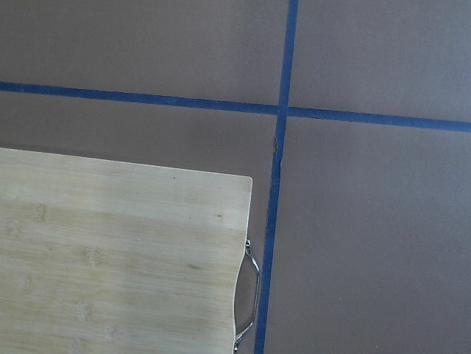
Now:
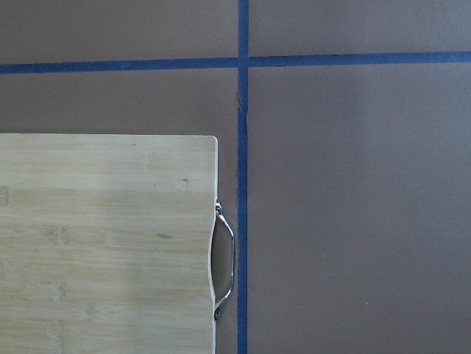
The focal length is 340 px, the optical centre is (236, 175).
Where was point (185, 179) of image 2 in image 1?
[219, 215]
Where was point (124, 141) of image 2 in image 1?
[164, 173]
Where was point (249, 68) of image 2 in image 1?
[288, 117]
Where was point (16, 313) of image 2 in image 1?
[40, 328]
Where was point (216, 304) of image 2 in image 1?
[236, 337]
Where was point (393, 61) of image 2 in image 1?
[419, 125]
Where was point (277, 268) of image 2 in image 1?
[297, 306]
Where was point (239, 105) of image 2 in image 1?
[275, 150]
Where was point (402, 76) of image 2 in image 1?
[426, 140]
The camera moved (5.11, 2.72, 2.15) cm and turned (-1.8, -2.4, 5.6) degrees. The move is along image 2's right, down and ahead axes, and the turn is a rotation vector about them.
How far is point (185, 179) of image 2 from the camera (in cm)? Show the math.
Same point in image 1: (219, 215)
Lens distortion: small
Without the rotation = (219, 215) rotated by (1.8, 2.4, -5.6) degrees = (237, 205)
Parallax in x = 237 − 185 = 52 px
Pixels from centre = 237 − 236 = 1 px
Depth = (focal length × move right − pixels from centre × move ahead) / parallax = (340 × 5.11 − 1 × 2.15) / 52 = (1737.4 − 2.15) / 52 = 1735.25 / 52 = 33.4 cm
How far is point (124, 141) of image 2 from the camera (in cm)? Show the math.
Same point in image 1: (164, 173)
Lens distortion: small
Without the rotation = (164, 173) rotated by (1.8, 2.4, -5.6) degrees = (178, 169)
Parallax in x = 178 − 124 = 54 px
Pixels from centre = 178 − 236 = -58 px
Depth = (focal length × move right − pixels from centre × move ahead) / parallax = (340 × 5.11 − (-58) × 2.15) / 54 = (1737.4 − (-124.7)) / 54 = 1862.1 / 54 = 34.5 cm
